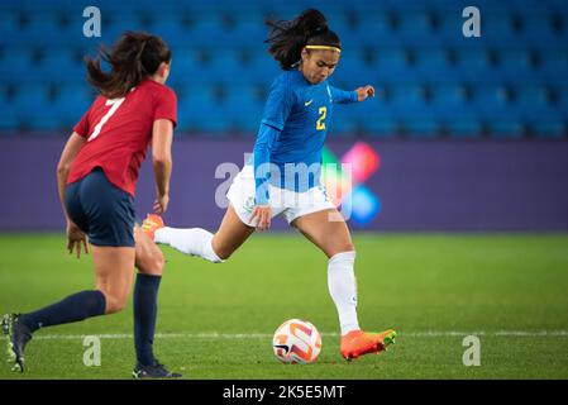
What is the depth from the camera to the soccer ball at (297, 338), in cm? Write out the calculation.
Edge pixels: (271, 341), (322, 341)
True size across the line of sight ≈ 30.1 cm
Size in pixels = 322 − 271 = 51 px
Focal length ≈ 2000 px
Distance = focal length × true size / size in pixels = 2000 × 30.1 / 51 = 1180.4 cm
